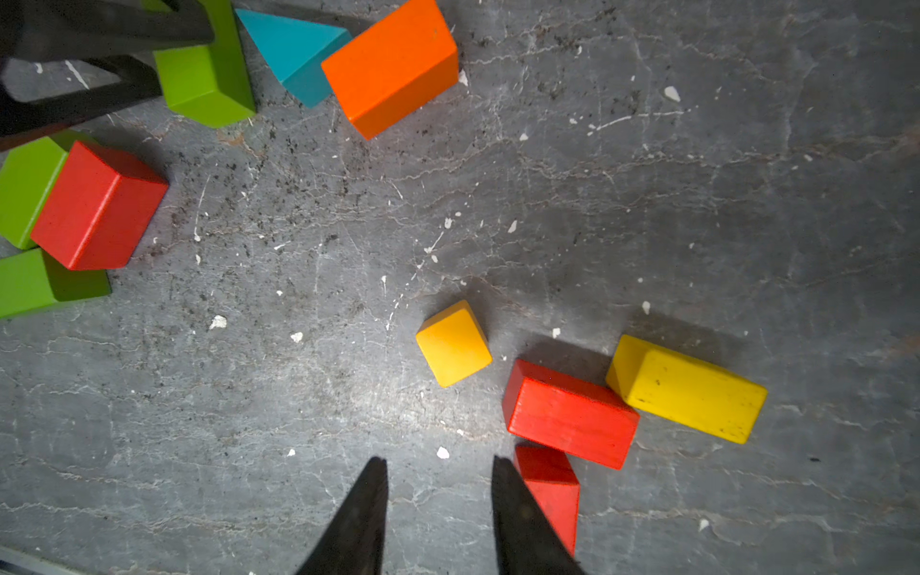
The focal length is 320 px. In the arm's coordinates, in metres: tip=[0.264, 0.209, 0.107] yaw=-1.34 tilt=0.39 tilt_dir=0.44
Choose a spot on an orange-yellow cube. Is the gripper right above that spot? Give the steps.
Orange-yellow cube: at (453, 343)
Where the gripper would land: (460, 384)
Gap right in the picture ≈ -0.004 m
Gap up in the picture ≈ 0.019 m
Picture right, in the arm's axes = (cos(yaw), sin(yaw)) = (cos(-1.34), sin(-1.34)) = (0.229, -0.973)
Picture up, in the arm's axes = (-sin(yaw), cos(yaw)) = (0.973, 0.229)
Move = gap right × picture right + gap up × picture up = -0.004 × (0.229, -0.973) + 0.019 × (0.973, 0.229) = (0.018, 0.008) m
Goal = tip + move = (0.264, 0.209) + (0.018, 0.008) = (0.282, 0.217) m
Distance to move = √(0.018² + 0.008²) = 0.01970 m
Lined up (within 0.02 m)? 0.01970 < 0.02, so yes
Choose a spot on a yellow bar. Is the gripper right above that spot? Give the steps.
Yellow bar: at (686, 388)
Where the gripper would land: (460, 384)
Gap right in the picture ≈ 0.109 m
Gap up in the picture ≈ 0.001 m
Picture right, in the arm's axes = (cos(yaw), sin(yaw)) = (cos(-1.34), sin(-1.34)) = (0.229, -0.973)
Picture up, in the arm's axes = (-sin(yaw), cos(yaw)) = (0.973, 0.229)
Move = gap right × picture right + gap up × picture up = 0.109 × (0.229, -0.973) + 0.001 × (0.973, 0.229) = (0.026, -0.106) m
Goal = tip + move = (0.264, 0.209) + (0.026, -0.106) = (0.290, 0.103) m
Distance to move = √(0.026² + (-0.106)²) = 0.109 m
Lined up (within 0.02 m)? 0.109 ≥ 0.02, so no
